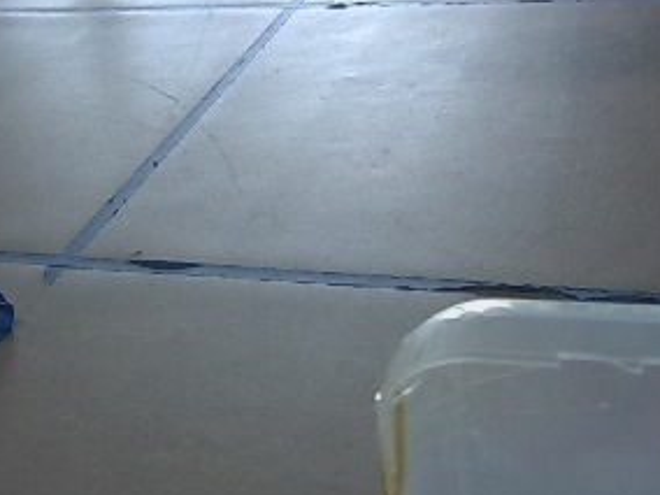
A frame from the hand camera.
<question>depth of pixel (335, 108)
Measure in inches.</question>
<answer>Around 27.2 in.</answer>
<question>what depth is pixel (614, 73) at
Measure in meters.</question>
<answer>Maybe 0.695 m.</answer>
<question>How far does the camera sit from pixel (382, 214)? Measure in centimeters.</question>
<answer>It's roughly 56.2 cm from the lens.</answer>
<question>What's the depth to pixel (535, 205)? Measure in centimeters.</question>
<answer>Approximately 55.4 cm.</answer>
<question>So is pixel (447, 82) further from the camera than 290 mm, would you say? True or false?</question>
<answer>true</answer>
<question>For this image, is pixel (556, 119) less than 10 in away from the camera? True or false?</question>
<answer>false</answer>
